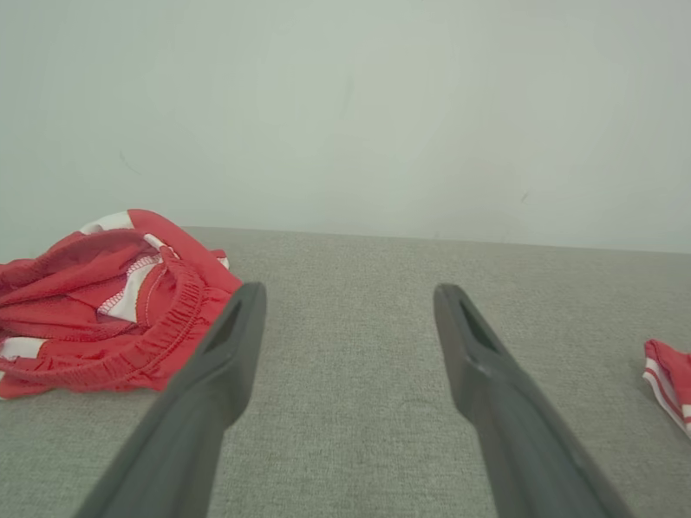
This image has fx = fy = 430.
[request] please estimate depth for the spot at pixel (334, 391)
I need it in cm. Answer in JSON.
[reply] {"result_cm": 25.0}
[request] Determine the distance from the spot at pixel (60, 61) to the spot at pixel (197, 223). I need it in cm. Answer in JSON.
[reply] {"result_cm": 27.6}
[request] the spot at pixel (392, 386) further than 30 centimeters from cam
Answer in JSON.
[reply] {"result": false}
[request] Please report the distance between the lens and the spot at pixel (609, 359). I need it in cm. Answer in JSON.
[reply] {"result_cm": 28.6}
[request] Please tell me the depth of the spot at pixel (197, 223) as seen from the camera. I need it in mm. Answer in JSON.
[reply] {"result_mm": 638}
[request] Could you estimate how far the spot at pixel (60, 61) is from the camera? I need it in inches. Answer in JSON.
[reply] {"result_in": 21.0}
